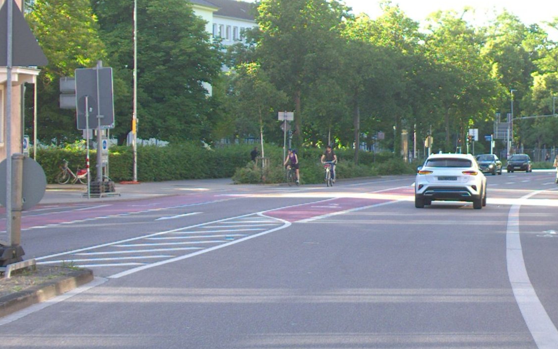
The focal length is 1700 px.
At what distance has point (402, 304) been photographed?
17125mm

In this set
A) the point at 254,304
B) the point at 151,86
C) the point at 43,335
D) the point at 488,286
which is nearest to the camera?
the point at 43,335

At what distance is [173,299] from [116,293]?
75 cm

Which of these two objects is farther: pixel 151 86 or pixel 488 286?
pixel 151 86

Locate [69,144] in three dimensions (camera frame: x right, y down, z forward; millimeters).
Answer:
(-9405, -1357, 76693)

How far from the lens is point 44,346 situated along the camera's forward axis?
12630 millimetres

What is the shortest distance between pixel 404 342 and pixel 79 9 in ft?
205

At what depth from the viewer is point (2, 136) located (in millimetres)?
57998

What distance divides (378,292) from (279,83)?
61.2m

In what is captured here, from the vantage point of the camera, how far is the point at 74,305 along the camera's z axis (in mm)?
15861

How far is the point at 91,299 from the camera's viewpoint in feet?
53.9

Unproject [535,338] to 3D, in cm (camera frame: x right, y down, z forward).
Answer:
(218, 139, 1438)

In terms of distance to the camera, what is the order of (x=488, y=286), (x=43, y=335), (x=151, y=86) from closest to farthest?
1. (x=43, y=335)
2. (x=488, y=286)
3. (x=151, y=86)

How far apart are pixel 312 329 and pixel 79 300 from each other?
295 cm

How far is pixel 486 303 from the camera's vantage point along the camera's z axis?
1779cm

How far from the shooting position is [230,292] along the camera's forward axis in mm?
17812

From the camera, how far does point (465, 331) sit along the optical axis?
1474 cm

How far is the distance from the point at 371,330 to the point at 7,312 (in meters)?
3.08

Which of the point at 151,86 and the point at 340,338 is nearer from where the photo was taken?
the point at 340,338

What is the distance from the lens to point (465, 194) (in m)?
44.8

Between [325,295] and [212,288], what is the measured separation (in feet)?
4.16

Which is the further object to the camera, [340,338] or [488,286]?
[488,286]

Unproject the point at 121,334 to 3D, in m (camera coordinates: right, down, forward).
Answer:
(-1.26, 1.27, 13.65)
